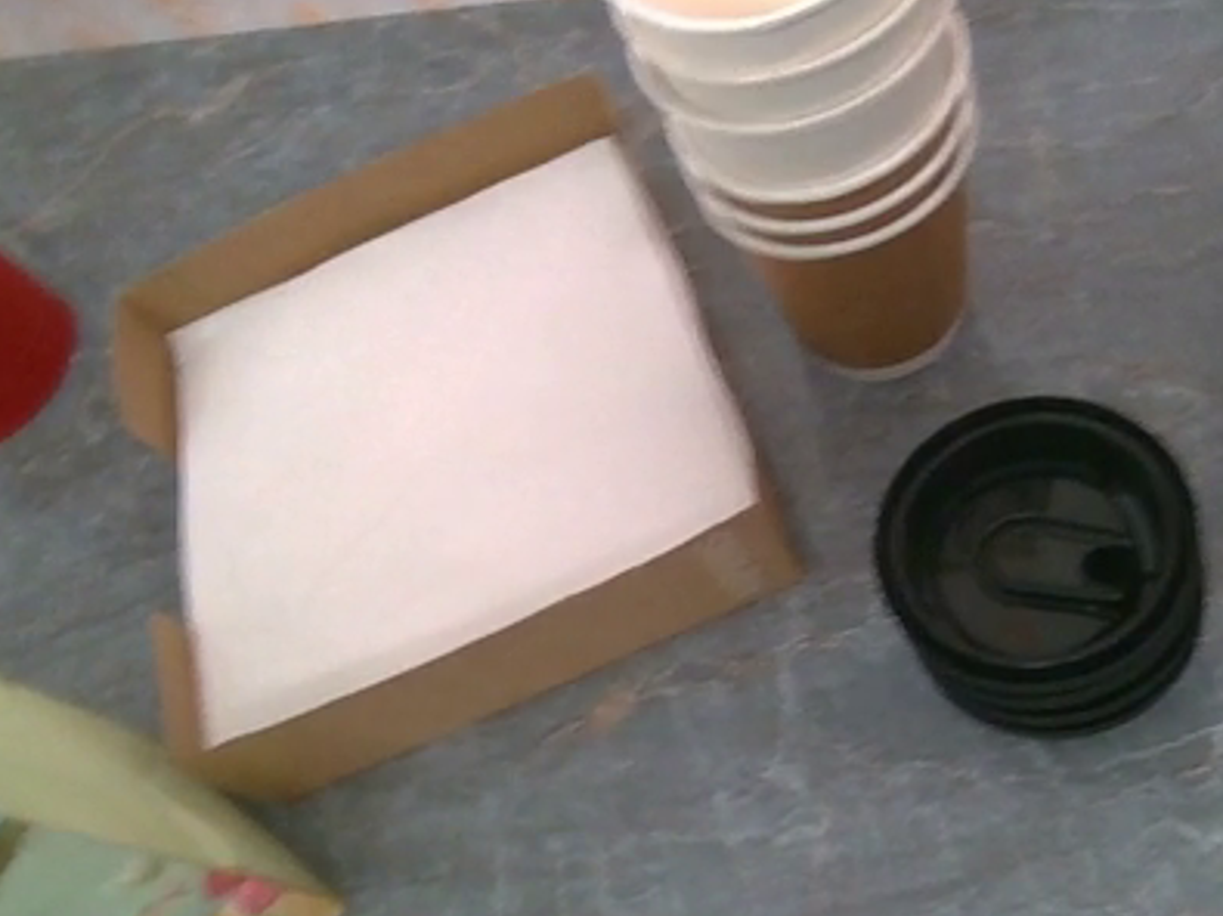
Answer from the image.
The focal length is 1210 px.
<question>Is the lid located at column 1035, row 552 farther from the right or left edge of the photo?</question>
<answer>Left</answer>
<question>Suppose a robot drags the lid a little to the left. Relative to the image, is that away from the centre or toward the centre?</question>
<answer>Toward the centre</answer>
